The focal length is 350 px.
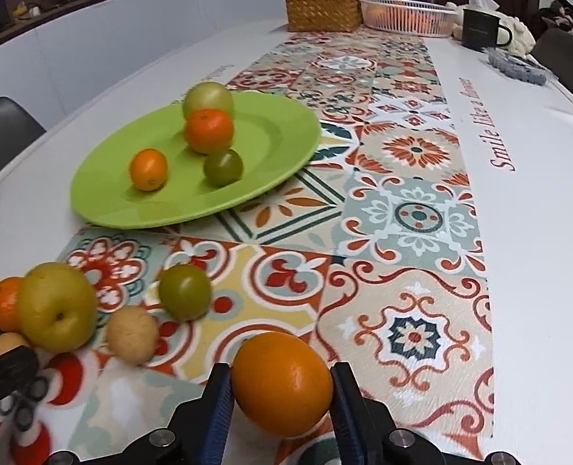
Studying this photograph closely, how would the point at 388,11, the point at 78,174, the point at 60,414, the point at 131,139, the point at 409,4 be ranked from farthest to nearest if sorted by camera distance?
the point at 409,4 → the point at 388,11 → the point at 131,139 → the point at 78,174 → the point at 60,414

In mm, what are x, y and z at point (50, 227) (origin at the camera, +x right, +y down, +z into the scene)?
(-210, -12, 260)

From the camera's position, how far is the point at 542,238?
0.197 meters

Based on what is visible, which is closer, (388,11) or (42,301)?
(42,301)

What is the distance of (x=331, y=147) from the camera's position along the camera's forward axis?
0.294m

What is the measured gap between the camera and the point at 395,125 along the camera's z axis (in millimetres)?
321

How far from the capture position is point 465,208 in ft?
0.734

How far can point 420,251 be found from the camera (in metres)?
0.197

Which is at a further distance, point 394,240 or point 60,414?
point 394,240

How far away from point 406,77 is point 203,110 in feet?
1.022

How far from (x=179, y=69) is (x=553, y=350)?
2.222 ft

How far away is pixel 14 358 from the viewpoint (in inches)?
4.63

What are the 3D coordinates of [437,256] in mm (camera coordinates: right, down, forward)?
(90, 12, 193)

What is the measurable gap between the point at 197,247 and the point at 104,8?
1.346 metres

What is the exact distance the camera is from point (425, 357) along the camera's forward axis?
14.7cm

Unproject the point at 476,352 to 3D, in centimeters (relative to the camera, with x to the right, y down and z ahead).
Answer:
(9.4, 5.6, 14.5)

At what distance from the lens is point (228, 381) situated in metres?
0.102

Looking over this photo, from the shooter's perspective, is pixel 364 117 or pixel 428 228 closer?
pixel 428 228

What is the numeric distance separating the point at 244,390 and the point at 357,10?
93.1cm

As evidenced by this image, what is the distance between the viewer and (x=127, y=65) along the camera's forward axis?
1.206 metres

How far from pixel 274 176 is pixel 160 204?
0.270 feet

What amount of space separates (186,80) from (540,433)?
0.595 metres

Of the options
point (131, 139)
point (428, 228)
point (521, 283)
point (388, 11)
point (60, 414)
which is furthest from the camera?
point (388, 11)
